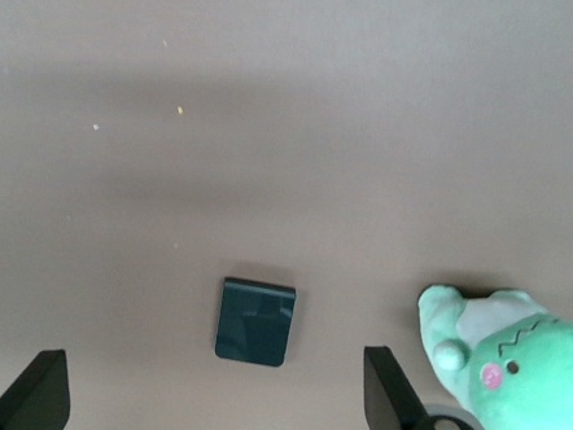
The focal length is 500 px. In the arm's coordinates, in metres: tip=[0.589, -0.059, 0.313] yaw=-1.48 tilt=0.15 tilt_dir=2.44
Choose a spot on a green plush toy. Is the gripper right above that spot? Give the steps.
Green plush toy: pixel (529, 372)
Going straight down, the gripper lands at: (269, 165)
Gap right in the image ≈ 0.180 m
Gap up in the image ≈ -0.107 m
Image right, in the arm's axes = (cos(yaw), sin(yaw)) = (cos(-1.48), sin(-1.48)) = (0.091, -0.996)
Image up, in the arm's axes = (-sin(yaw), cos(yaw)) = (0.996, 0.091)
Move = gap right × image right + gap up × image up = 0.180 × (0.091, -0.996) + (-0.107) × (0.996, 0.091) = (-0.090, -0.189) m
Target = tip + move = (0.589, -0.059) + (-0.090, -0.189) = (0.499, -0.248) m
Length of the move = √((-0.090)² + (-0.189)²) = 0.209 m
Lined up (within 0.02 m)? 0.209 ≥ 0.02, so no
